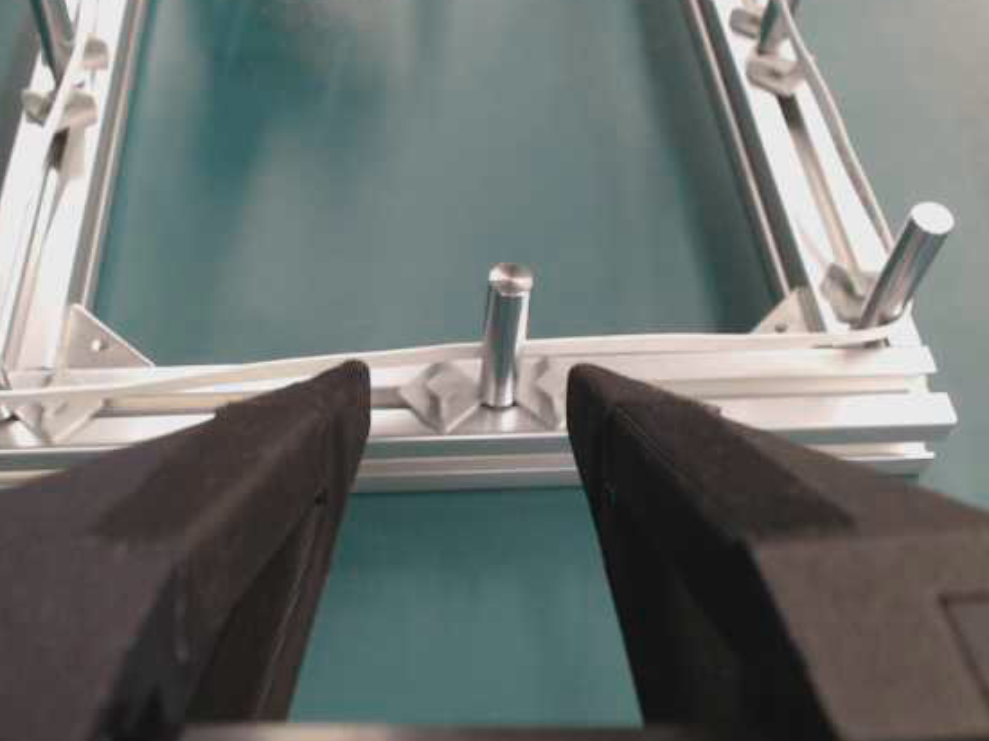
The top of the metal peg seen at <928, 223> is 8.6 cm above the table.
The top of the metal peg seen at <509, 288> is 8.2 cm above the table.
